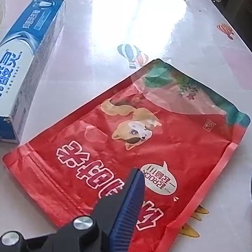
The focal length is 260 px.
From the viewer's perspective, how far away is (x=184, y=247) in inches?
6.80

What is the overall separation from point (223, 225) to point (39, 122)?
7.13 inches

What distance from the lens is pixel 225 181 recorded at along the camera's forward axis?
21.6cm

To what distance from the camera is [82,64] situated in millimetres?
280

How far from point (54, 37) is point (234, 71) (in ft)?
0.816

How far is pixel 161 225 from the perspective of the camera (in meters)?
0.180

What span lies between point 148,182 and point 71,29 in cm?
22.8

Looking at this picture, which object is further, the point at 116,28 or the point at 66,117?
the point at 116,28

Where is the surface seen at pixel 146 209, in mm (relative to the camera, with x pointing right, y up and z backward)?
(13, -63, -185)

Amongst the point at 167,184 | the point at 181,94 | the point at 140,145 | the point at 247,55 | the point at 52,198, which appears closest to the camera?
the point at 52,198

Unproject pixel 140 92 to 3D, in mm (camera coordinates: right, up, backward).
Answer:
(14, 35, -264)

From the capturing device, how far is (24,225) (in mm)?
166

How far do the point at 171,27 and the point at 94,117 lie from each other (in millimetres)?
220

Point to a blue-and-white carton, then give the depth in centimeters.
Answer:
(18, 71), 21.0 centimeters

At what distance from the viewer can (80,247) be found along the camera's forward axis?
0.075m

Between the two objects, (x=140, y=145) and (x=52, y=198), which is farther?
(x=140, y=145)

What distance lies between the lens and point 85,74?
0.272 metres

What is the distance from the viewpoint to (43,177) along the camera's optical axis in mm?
184
